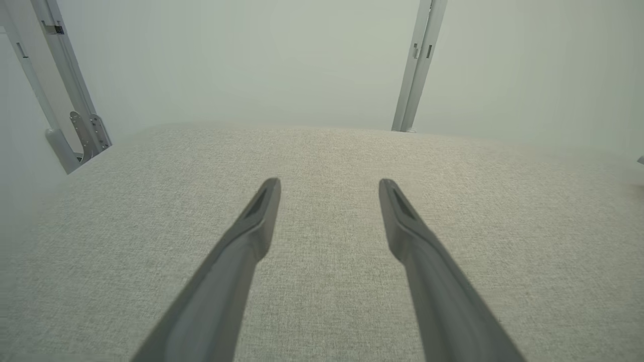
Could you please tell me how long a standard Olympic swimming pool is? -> 50 metres
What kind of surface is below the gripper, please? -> It is a flat, pale beige-grey surface with a fine, fabric-like texture.
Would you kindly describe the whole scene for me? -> Two grey gripper fingers reach forward over a wide, empty, light-coloured surface with a fine texture. Behind it are pale, plain panels with metal posts at the back and on the left.
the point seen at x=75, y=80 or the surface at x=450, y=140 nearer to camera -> surface at x=450, y=140
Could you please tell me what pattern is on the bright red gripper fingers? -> The fingers are plain grey, not red.
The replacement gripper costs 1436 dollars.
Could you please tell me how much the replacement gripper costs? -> The replacement gripper costs 1436 dollars.
